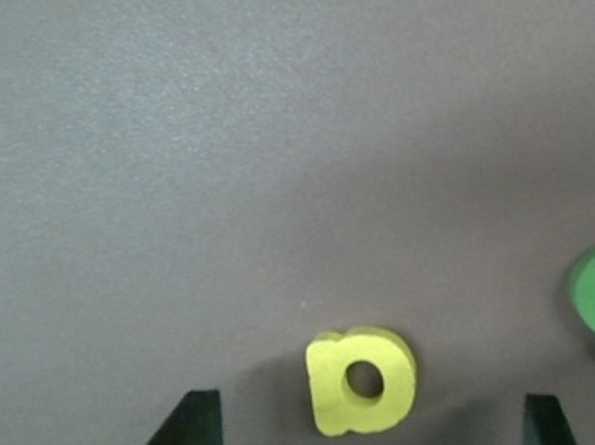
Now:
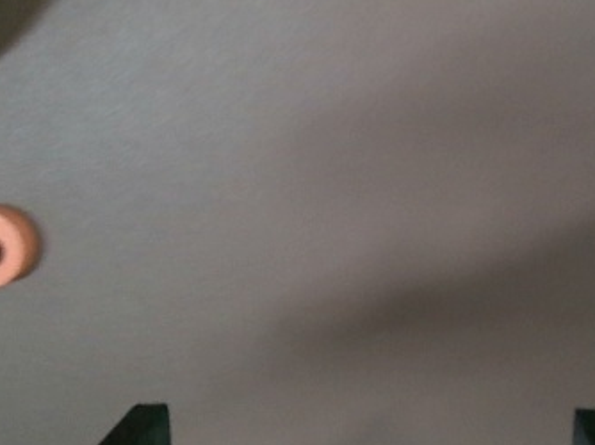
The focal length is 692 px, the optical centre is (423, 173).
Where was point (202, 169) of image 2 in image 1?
[91, 60]
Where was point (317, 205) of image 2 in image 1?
[235, 118]
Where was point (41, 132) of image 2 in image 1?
out of view
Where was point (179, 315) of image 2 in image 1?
[47, 251]
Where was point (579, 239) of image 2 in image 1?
[583, 192]
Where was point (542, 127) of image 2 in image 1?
[540, 33]
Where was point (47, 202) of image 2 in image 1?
out of view
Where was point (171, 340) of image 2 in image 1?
[35, 283]
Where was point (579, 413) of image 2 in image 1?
on the gripper
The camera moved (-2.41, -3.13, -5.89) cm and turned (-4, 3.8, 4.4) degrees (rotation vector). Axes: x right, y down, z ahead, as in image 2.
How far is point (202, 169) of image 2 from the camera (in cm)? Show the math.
Same point in image 1: (91, 60)
Lens distortion: small
Without the rotation = (91, 60) rotated by (4, -3.8, -4.4) degrees = (18, 34)
Shift in x = 18 − 202 = -184 px
Pixels from centre = 18 − 423 = -405 px
Depth = (focal length × move right − pixels from centre × move ahead) ÷ shift = (692 × (-2.41) − (-405) × (-5.89)) ÷ (-184) = (-1667.72 − 2385.45) ÷ (-184) = -4053.17 ÷ (-184) = 22.0 cm
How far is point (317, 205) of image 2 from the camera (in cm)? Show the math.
Same point in image 1: (235, 118)
Lens distortion: small
Without the rotation = (235, 118) rotated by (4, -3.8, -4.4) degrees = (177, 84)
Shift in x = 177 − 317 = -140 px
Pixels from centre = 177 − 423 = -246 px
Depth = (focal length × move right − pixels from centre × move ahead) ÷ shift = (692 × (-2.41) − (-246) × (-5.89)) ÷ (-140) = (-1667.72 − 1448.94) ÷ (-140) = -3116.66 ÷ (-140) = 22.3 cm
